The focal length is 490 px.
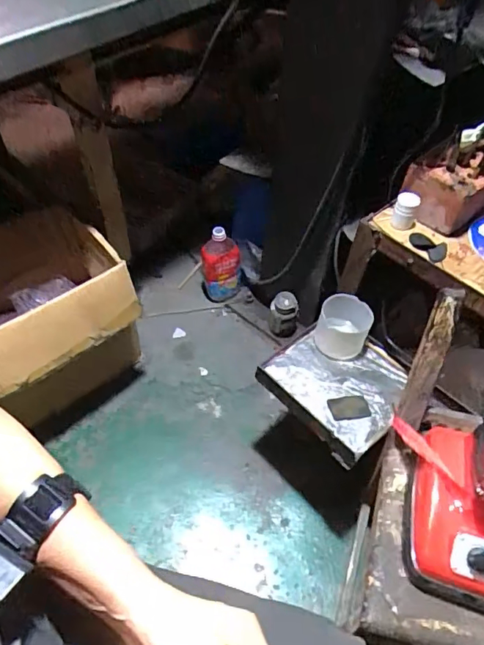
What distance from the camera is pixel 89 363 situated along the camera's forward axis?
1066 millimetres

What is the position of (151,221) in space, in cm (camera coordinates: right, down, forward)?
(-25.5, -28.4, 136.8)

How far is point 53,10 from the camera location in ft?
2.39

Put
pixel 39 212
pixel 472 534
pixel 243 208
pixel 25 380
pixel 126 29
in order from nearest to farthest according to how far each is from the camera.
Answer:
pixel 472 534 → pixel 126 29 → pixel 25 380 → pixel 39 212 → pixel 243 208

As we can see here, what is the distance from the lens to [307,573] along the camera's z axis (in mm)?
880

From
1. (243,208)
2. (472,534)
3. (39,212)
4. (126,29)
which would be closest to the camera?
(472,534)

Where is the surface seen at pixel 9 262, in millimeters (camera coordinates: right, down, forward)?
(-469, -120, 980)

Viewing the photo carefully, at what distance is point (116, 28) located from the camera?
74.5 cm

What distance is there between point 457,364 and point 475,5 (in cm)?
58.6

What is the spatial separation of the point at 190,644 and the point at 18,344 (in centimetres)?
60.1

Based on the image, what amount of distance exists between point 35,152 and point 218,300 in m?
1.08

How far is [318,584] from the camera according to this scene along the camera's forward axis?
2.849 feet

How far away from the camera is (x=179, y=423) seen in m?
1.06

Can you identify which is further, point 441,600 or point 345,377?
point 345,377

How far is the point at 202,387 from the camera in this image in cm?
109.3

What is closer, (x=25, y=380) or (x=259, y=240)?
(x=25, y=380)

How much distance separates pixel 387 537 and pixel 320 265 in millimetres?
533

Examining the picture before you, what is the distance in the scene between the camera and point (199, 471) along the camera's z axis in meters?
0.99

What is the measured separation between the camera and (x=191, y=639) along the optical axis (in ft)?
1.12

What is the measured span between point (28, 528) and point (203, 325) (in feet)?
2.79

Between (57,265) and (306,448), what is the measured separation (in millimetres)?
626

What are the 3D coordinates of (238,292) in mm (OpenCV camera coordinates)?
(-8, -74, 1209)

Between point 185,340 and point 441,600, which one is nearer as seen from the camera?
point 441,600
